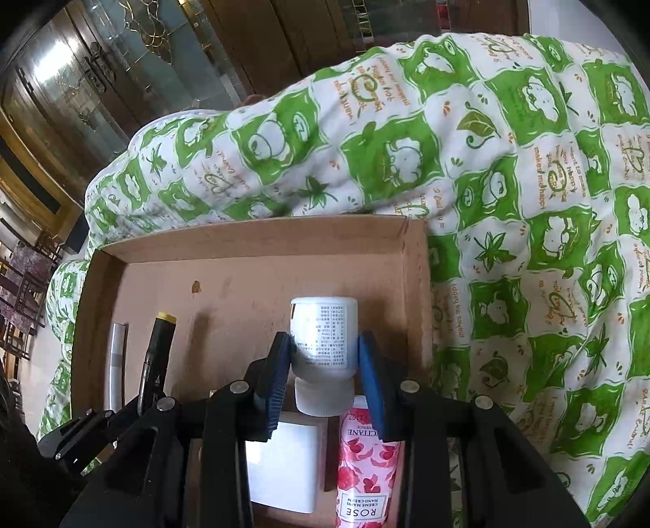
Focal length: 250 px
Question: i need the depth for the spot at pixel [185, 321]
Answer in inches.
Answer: 6.6 inches

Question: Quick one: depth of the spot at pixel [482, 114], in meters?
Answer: 0.084 meters

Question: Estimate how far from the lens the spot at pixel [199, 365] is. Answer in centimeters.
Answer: 15.2 centimeters

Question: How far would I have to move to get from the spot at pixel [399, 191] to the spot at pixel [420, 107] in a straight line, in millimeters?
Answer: 45 millimeters

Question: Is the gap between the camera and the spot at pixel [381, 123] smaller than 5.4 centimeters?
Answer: no

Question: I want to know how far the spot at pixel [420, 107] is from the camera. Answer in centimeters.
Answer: 8.9 centimeters

